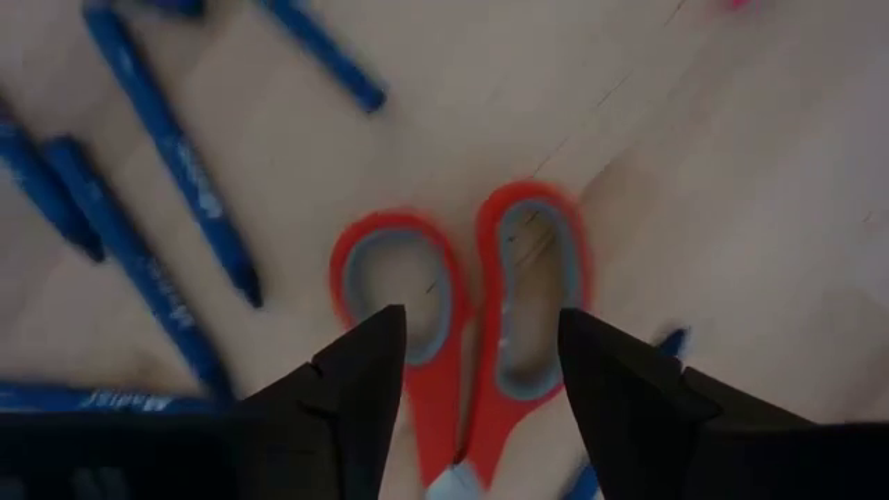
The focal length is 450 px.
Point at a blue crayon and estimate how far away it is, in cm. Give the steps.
Pixel: (93, 199)
Opposite edges: (54, 141), (232, 399)
Size in the image = √((232 − 54)² + (399 − 141)²) = 313 px
Actual size ≈ 8.8 cm
Distance from the camera = focal length × actual size ÷ size in the image = 450 × 8.8 ÷ 313 = 12.7 cm
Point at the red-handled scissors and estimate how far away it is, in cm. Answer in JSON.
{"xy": [459, 465], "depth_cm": 15.3}
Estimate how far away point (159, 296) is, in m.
0.13
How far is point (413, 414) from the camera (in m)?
0.15
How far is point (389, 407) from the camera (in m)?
0.09
